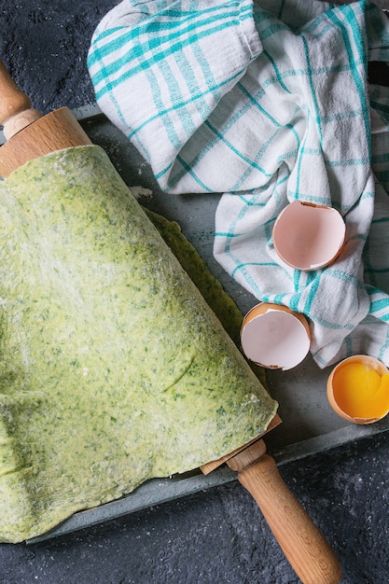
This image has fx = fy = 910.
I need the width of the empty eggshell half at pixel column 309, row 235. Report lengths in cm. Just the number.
4.4
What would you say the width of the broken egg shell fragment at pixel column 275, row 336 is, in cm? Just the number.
4.3
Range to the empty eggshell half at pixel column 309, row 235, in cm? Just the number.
55.3
